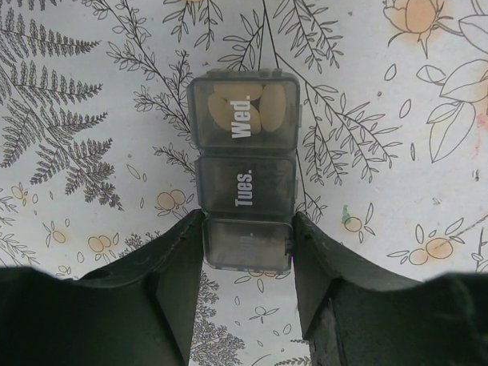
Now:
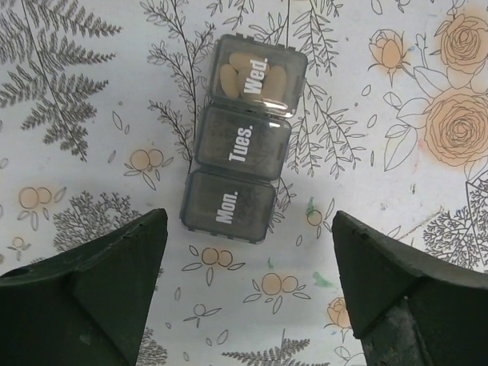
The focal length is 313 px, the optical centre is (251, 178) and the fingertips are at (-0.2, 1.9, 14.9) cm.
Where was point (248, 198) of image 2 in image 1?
[265, 237]
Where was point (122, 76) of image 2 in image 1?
[121, 130]
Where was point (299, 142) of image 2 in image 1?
[317, 153]
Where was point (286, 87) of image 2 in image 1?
[277, 123]
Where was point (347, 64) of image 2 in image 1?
[357, 46]
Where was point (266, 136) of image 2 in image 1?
[268, 177]
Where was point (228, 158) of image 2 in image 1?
[234, 204]
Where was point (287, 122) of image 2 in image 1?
[289, 159]
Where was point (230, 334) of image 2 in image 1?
[293, 326]
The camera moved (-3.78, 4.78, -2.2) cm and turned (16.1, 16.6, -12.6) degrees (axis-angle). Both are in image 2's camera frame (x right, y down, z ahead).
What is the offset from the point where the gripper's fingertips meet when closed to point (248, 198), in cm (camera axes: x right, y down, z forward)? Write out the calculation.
Same point in image 1: (265, 237)
Lens distortion: small
Corrected for the turn = (265, 237) rotated by (-16.1, -16.6, 12.6) degrees = (143, 331)
Disparity in y = 331 - 198 = 133 px
Pixels from centre = 331 - 178 = 153 px
Depth = (focal length · move down - pixels from centre · move ahead) / disparity = (313 · 4.78 - 153 · (-2.2)) / 133 = (1496.14 - (-336.6)) / 133 = 1832.74 / 133 = 13.8 cm
Right of the camera = (x - centre x) · depth / focal length = (248 - 251) · 13.8 / 313 = -0.1 cm
Down from the camera = (y - centre y) · depth / focal length = (198 - 178) · 13.8 / 313 = 0.9 cm
Offset = (right, down, depth) - fingertips = (-0.1, 0.9, 13.8) - (-0.2, 1.9, 14.9) = (0.1, -1.0, -1.1) cm
Is that point where the fingertips would close? maybe
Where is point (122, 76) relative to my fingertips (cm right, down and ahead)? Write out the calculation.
Same point in image 1: (121, 130)
Lens distortion: small
Corrected for the turn = (121, 130) rotated by (-16.1, -16.6, 12.6) degrees = (7, 175)
Disparity in x = 7 - 122 = -115 px
Pixels from centre = 7 - 251 = -244 px
Depth = (focal length · move right - pixels from centre · move ahead) / disparity = (313 · (-3.78) - (-244) · (-2.2)) / (-115) = (-1183.14 - 536.8) / (-115) = -1719.94 / (-115) = 15.0 cm
Right of the camera = (x - centre x) · depth / focal length = (122 - 251) · 15.0 / 313 = -6.2 cm
Down from the camera = (y - centre y) · depth / focal length = (76 - 178) · 15.0 / 313 = -4.9 cm
Offset = (right, down, depth) - fingertips = (-6.2, -4.9, 15.0) - (-0.2, 1.9, 14.9) = (-6.0, -6.8, 0.1) cm
Is that point where the fingertips would close? no
